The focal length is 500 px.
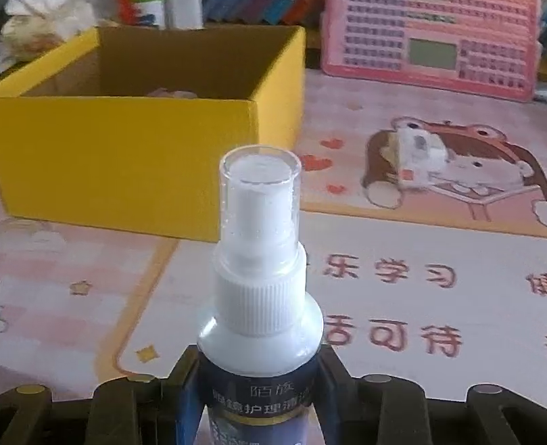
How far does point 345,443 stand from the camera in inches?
3.67

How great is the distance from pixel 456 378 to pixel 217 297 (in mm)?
229

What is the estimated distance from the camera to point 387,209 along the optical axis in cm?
42.6

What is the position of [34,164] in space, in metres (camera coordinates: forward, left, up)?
(0.377, 0.194, 0.048)

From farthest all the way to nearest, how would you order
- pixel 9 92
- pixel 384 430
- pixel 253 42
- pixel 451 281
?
pixel 253 42 > pixel 9 92 > pixel 451 281 > pixel 384 430

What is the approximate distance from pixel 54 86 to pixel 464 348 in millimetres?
434

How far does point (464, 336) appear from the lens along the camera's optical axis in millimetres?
309

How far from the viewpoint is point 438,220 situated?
1.364ft

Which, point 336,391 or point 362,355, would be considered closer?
point 336,391

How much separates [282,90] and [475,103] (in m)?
0.36

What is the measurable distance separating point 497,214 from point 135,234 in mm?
314

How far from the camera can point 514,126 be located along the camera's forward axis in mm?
582

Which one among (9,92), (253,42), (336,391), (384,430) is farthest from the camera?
(253,42)

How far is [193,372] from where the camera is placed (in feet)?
0.37

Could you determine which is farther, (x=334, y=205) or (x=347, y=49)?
(x=347, y=49)

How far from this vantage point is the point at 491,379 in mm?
280

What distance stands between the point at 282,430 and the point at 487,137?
52.3cm

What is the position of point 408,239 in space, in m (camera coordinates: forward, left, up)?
(0.392, -0.107, -0.013)

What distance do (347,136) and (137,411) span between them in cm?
49.0

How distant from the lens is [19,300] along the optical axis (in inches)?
13.07

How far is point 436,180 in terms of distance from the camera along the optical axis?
1.536 ft

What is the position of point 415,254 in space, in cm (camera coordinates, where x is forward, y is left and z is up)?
(37.8, -10.9, -2.4)

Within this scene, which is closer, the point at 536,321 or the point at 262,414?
the point at 262,414
